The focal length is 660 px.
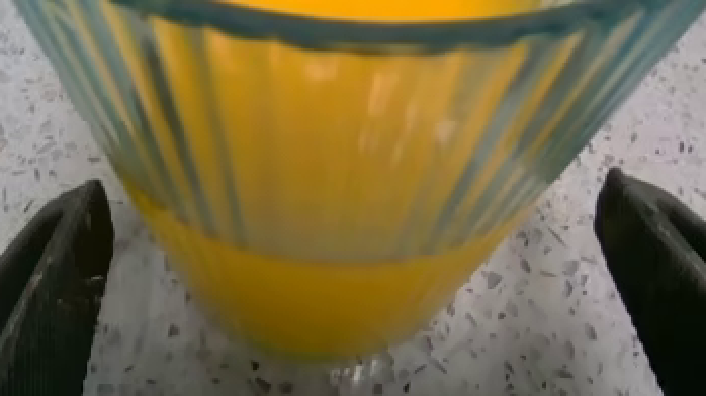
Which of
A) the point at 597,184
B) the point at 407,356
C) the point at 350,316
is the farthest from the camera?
the point at 597,184

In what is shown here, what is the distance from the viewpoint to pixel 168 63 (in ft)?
0.163

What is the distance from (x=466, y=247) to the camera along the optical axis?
8.7 centimetres

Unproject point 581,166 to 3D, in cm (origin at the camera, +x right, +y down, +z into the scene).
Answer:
(5.7, -0.8, 16.8)

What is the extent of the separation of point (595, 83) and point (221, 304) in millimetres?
79

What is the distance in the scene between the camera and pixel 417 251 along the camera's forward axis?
8.1 centimetres

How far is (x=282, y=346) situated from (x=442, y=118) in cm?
8.5

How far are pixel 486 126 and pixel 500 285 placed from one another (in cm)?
10.0

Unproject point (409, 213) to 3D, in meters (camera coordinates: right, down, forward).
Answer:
(0.006, 0.002, 0.070)

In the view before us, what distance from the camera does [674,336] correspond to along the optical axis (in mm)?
97

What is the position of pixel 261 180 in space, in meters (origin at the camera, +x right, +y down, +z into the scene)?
(-0.009, -0.002, 0.063)

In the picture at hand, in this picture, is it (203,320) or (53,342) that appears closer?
(53,342)

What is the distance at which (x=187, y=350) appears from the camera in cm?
13.7

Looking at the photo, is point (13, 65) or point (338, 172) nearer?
point (338, 172)

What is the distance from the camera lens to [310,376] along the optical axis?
0.136m

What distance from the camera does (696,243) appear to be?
0.099 meters

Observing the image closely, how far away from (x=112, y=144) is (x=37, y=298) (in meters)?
0.027

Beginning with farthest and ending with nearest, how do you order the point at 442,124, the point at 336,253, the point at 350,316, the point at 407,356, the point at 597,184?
the point at 597,184
the point at 407,356
the point at 350,316
the point at 336,253
the point at 442,124

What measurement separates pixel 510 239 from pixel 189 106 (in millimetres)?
114

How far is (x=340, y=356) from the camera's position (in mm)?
132

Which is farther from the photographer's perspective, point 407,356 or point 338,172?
point 407,356

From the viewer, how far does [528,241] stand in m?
0.156
